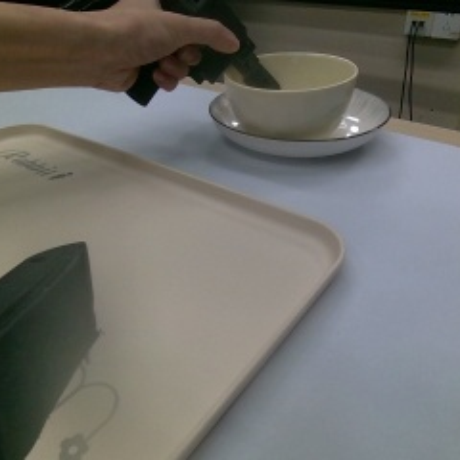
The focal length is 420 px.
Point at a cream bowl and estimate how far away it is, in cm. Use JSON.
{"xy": [294, 112], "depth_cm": 37.4}
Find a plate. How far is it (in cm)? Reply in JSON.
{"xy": [367, 115], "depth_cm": 42.7}
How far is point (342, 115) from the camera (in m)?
0.407
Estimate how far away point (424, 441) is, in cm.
17.0
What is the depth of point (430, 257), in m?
0.268
